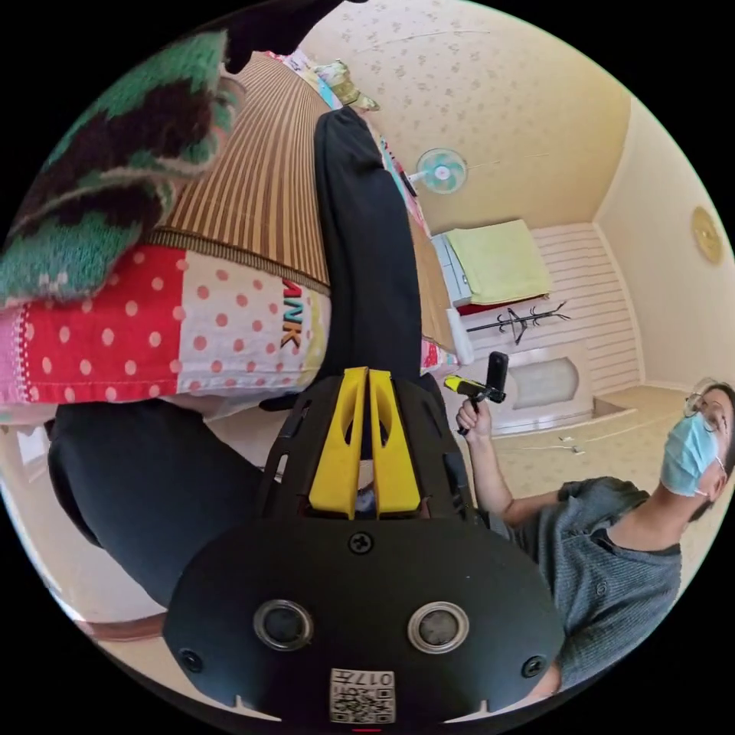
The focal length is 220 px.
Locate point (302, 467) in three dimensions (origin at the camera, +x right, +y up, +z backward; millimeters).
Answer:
(-24, -32, -70)

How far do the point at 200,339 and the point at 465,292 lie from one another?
7.396 feet

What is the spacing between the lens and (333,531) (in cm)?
4.8

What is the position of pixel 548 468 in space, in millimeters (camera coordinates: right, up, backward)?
(995, -521, -894)

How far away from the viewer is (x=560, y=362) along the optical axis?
1.83 metres

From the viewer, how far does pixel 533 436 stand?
1345 millimetres

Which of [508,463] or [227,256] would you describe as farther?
[508,463]

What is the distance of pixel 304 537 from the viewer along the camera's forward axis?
0.05 m

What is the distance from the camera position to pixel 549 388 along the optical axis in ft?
6.32

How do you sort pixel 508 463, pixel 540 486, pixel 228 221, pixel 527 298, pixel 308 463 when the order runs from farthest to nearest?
pixel 527 298 > pixel 508 463 > pixel 540 486 > pixel 228 221 > pixel 308 463

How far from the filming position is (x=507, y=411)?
220.2 centimetres

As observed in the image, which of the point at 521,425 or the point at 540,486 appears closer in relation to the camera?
the point at 540,486

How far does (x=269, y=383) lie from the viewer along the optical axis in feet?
0.60

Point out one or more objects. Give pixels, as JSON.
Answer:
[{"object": "bed", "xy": [260, 184]}, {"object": "black pants", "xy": [367, 253]}, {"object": "dotted quilt", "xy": [153, 321]}]

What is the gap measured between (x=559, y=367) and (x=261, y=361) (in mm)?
2752

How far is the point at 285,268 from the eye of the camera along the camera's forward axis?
0.17 m

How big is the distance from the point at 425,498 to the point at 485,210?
2573 millimetres

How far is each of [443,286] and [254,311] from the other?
3.945 feet
